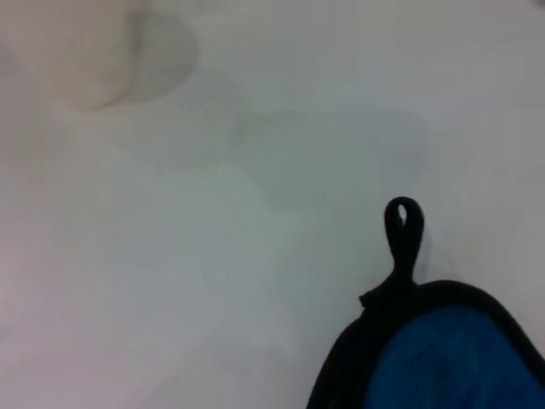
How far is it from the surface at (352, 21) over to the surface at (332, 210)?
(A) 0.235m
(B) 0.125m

B

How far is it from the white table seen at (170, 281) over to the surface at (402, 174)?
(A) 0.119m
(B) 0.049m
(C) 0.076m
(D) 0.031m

A

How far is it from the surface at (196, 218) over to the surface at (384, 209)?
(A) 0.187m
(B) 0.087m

B

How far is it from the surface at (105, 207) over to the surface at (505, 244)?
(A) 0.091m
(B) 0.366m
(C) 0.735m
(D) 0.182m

D

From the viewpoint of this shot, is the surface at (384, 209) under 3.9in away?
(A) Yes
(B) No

B

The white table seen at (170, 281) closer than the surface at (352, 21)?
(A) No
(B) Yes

B

